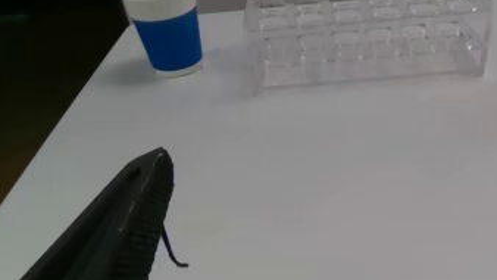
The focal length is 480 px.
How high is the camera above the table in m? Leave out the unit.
0.246
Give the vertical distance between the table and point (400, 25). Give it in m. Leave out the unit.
0.053
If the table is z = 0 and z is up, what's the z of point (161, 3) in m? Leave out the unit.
0.083
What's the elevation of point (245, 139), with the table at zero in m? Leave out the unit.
0.000
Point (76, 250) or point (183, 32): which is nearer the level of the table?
point (183, 32)
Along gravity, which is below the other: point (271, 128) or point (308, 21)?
point (271, 128)
